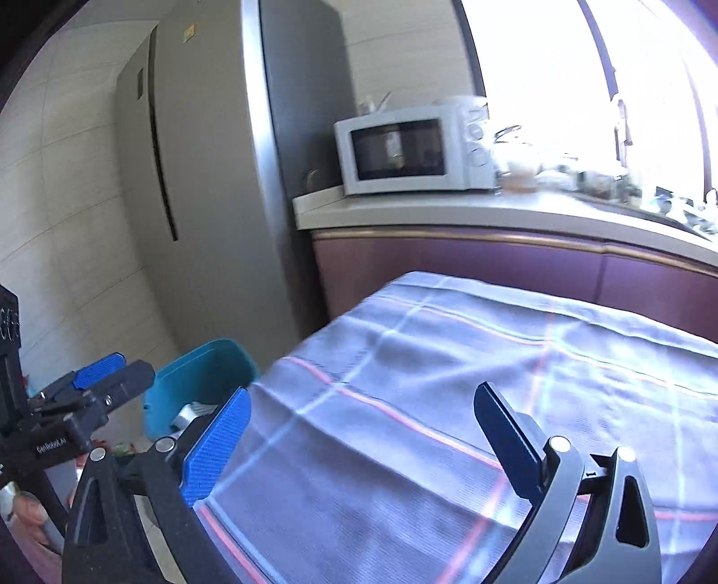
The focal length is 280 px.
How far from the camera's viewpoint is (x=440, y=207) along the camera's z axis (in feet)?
1.797

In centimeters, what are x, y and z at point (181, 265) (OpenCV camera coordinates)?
(-68.2, -17.6, 88.2)

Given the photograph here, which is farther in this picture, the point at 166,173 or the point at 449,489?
the point at 166,173

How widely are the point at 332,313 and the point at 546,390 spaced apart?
67.6cm

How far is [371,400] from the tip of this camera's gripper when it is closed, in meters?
0.109

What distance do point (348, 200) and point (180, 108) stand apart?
25.17 inches

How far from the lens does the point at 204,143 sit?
0.569 meters

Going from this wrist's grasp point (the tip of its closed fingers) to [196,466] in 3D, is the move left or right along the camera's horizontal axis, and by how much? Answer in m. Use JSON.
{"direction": "left", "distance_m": 0.051}

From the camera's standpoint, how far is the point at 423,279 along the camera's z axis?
41.4cm

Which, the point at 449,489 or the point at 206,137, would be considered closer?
the point at 449,489

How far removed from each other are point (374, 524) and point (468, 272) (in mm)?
557

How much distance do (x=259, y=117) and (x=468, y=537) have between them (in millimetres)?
790

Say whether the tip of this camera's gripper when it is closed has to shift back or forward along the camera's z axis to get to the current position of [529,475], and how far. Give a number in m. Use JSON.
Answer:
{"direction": "back", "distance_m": 0.069}

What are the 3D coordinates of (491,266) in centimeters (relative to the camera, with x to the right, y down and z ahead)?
(28.8, -10.0, 55.8)

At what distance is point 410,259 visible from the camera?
634mm

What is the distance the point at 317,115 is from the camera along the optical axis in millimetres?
724

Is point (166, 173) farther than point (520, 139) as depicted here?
No

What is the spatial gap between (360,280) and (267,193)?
329mm

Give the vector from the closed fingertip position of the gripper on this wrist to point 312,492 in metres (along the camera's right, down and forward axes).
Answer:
(-0.035, 0.090, 0.032)

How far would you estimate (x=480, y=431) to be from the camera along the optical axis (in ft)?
0.608

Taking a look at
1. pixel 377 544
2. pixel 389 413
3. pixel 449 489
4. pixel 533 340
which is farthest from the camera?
pixel 533 340

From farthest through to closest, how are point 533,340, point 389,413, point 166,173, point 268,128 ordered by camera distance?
point 166,173 → point 268,128 → point 533,340 → point 389,413

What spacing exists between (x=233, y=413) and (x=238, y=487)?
0.416 feet

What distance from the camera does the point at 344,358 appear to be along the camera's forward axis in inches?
11.09

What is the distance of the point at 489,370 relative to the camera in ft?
0.769

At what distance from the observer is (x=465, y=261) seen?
58.0cm

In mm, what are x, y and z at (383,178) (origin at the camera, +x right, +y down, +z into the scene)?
(69, -398, 759)
